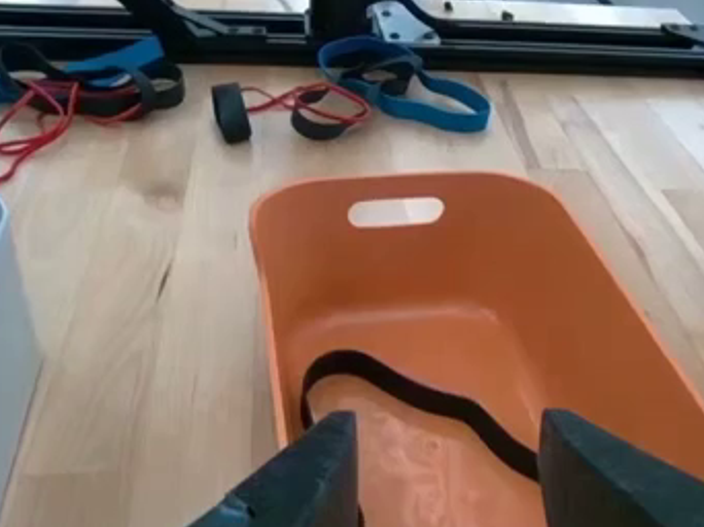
### Do we move right or left to line up with the red-orange basket located at x=626, y=315?
Right

### Does the TCP fall short of the red-orange basket located at x=626, y=315 after 40 cm along its heading?
No

